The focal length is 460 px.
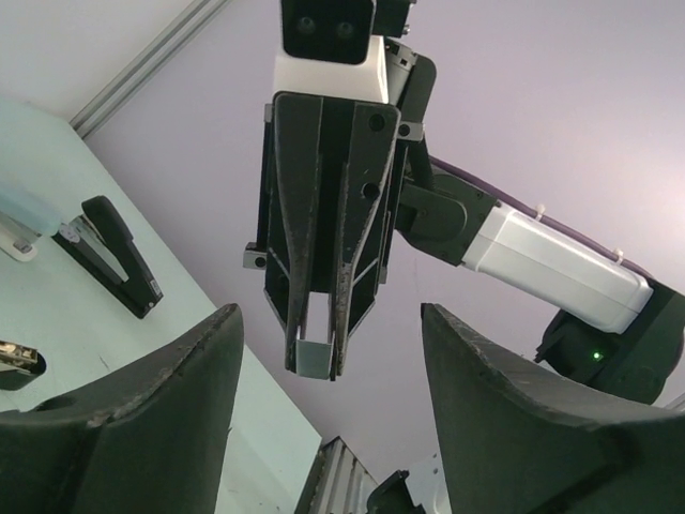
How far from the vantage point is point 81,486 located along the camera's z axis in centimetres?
5.6

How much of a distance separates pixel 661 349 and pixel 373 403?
50.3cm

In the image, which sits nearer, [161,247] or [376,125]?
[376,125]

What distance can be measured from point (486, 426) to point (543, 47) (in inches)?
32.30

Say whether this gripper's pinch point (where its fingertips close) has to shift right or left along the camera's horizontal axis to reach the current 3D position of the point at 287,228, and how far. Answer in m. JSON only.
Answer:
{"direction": "left", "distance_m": 0.020}

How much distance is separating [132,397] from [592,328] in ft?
1.46

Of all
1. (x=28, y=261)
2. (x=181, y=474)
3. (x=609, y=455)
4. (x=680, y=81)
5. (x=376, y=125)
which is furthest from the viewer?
(x=680, y=81)

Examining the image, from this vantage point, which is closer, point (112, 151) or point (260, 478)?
point (260, 478)

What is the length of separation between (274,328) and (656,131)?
2.337 feet

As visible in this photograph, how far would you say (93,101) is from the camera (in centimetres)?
80.2

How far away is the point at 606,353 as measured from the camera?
0.41 metres

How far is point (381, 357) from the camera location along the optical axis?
0.81 metres

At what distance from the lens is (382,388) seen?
0.81 metres

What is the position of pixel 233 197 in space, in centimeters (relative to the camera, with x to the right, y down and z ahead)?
(-19.3, -10.5, 81.4)

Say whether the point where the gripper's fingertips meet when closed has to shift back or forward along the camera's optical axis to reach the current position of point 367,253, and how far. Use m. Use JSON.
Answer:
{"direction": "forward", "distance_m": 0.083}

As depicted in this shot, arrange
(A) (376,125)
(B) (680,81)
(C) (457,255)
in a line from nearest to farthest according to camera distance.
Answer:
(A) (376,125)
(C) (457,255)
(B) (680,81)

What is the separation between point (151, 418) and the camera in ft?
0.25

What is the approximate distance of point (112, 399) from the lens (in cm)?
7.3

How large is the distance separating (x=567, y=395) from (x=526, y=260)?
0.30 meters

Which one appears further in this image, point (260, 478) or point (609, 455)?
point (260, 478)

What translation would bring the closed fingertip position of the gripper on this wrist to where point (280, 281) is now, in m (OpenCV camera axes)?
(-0.027, -0.006, 0.077)

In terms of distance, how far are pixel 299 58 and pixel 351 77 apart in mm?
27

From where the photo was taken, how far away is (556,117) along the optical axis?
75.6 cm

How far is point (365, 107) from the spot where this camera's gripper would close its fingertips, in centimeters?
10.6

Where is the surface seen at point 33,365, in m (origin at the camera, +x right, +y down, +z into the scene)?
(-0.239, 0.084, 0.349)

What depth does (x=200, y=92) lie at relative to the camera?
81.1 centimetres

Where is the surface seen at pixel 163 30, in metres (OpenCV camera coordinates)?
(-0.309, -0.390, 0.783)
